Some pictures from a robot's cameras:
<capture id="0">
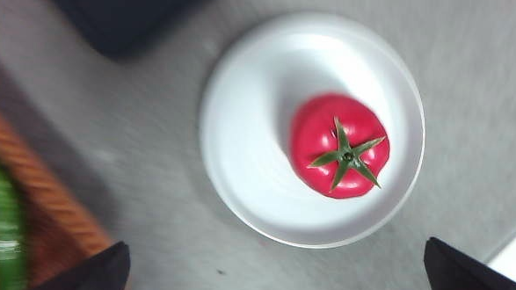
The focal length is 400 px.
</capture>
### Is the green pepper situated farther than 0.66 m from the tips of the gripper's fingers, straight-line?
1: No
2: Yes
1

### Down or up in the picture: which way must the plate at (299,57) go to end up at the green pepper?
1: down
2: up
1

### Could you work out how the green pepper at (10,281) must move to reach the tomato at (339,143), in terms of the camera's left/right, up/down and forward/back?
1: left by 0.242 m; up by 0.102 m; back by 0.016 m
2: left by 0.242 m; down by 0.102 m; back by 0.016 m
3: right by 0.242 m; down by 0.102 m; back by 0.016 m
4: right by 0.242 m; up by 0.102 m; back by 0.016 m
4

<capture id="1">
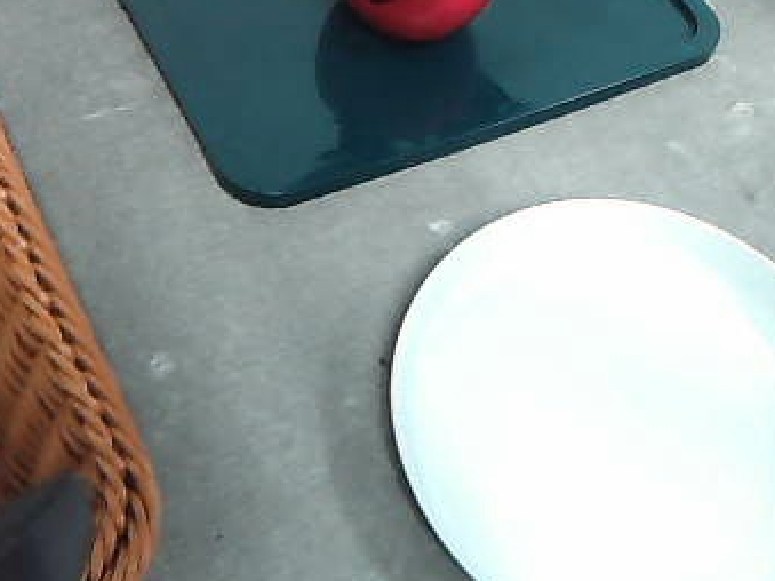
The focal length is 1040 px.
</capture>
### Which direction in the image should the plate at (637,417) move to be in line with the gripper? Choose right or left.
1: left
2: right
1

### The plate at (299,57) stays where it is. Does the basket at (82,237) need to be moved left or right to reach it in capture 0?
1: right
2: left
1

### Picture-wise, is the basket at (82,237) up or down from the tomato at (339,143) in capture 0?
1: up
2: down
2

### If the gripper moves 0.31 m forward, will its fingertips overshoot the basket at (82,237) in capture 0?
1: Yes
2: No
1

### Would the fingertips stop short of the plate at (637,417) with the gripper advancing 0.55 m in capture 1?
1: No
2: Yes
1

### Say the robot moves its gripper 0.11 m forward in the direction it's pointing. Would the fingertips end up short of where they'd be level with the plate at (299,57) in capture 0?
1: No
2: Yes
2

